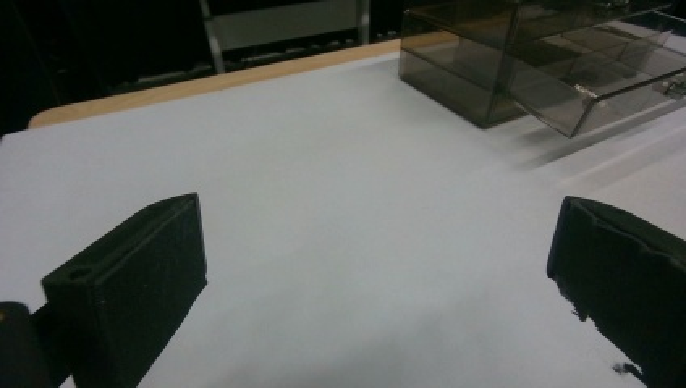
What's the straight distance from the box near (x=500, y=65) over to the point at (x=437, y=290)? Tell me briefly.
18.7 cm
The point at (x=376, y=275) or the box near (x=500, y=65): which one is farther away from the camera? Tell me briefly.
The box near (x=500, y=65) is deeper.
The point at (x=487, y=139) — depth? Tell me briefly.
The depth is 30.0 cm.
